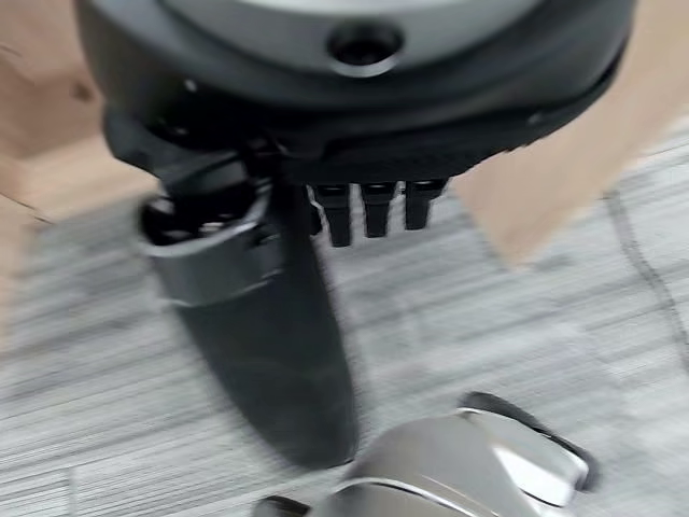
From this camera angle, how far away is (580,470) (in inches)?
11.79

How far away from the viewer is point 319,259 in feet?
0.235

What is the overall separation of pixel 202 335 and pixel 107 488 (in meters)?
0.718

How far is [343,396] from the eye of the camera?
84 millimetres

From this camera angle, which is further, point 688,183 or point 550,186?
point 688,183

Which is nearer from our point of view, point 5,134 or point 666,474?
point 666,474

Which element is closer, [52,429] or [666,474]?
[666,474]

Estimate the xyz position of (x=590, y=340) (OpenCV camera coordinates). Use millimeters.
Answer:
(410, 120, 542)

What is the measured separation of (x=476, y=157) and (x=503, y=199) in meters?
0.439

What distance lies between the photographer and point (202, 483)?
54.0cm

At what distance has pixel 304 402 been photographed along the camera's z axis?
0.258 ft

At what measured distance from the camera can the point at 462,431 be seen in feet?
0.722

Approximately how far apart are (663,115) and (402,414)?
19.23 inches

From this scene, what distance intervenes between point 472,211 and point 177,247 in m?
0.565

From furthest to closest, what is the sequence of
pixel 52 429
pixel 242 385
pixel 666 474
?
pixel 52 429 > pixel 666 474 > pixel 242 385

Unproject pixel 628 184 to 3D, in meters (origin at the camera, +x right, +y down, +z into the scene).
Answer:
(0.537, -0.158, 0.614)

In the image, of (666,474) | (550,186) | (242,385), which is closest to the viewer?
(242,385)

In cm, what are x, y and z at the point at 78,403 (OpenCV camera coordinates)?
(-49.2, 24.9, 60.1)

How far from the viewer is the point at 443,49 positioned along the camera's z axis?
0.042 m

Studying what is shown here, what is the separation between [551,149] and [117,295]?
76.2 cm

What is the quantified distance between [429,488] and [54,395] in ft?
2.445

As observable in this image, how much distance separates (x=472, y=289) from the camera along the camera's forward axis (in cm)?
58.6

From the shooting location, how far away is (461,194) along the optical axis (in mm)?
561
